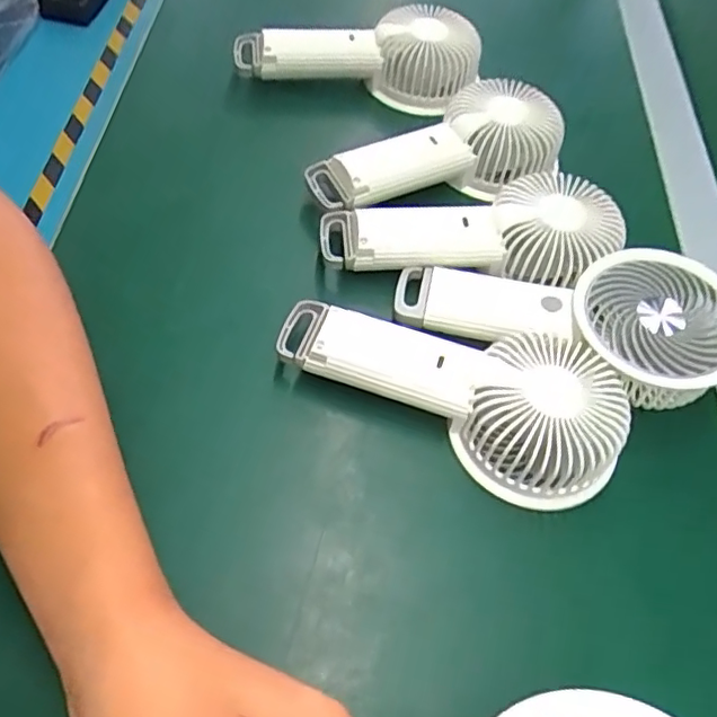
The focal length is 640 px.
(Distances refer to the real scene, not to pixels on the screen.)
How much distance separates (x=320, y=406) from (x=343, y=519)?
68mm

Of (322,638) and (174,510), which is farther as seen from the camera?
(174,510)

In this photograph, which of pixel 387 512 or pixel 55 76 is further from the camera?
pixel 55 76

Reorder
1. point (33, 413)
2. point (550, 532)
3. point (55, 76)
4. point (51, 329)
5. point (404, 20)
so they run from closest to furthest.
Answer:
1. point (33, 413)
2. point (51, 329)
3. point (550, 532)
4. point (404, 20)
5. point (55, 76)

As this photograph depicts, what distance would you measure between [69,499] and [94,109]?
1.402 m

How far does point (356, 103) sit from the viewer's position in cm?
49.3

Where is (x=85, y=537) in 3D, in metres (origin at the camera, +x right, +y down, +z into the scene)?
(-0.100, 0.066, 0.236)

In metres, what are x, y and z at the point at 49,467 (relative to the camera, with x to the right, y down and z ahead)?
(-0.120, 0.042, 0.249)

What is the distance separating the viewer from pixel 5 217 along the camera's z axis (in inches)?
12.34

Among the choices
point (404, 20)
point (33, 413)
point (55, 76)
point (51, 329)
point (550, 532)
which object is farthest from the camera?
point (55, 76)

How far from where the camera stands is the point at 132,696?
19.6cm

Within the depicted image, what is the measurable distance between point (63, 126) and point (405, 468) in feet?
4.796

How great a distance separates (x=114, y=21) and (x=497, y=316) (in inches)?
63.34

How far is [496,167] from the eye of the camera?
0.437 m

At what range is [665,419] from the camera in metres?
0.350

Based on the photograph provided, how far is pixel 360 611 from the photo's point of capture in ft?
0.938

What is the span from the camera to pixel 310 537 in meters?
0.305

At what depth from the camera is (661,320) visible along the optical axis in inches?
13.63

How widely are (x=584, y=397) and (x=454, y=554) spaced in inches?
3.88

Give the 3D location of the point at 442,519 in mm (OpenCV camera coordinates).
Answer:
(41, 79, 314)

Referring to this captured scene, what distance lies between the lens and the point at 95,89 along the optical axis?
1.472 meters

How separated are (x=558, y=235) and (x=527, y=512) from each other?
160mm
